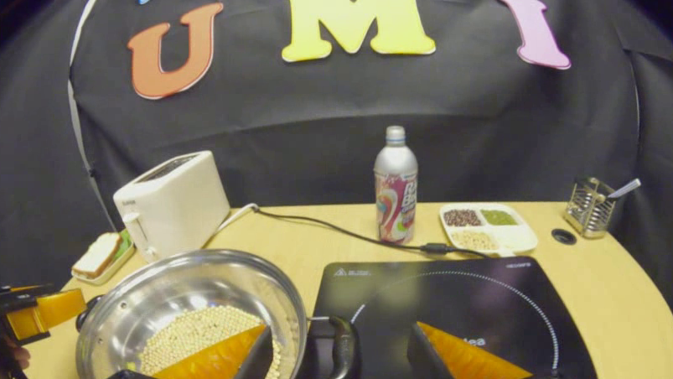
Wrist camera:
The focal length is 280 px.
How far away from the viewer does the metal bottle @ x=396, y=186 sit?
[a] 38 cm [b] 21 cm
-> [a]
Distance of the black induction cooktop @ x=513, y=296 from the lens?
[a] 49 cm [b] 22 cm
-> [b]
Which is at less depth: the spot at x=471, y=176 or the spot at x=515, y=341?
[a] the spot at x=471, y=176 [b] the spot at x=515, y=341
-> [b]
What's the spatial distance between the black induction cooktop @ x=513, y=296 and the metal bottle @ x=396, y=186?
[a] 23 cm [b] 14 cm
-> [a]
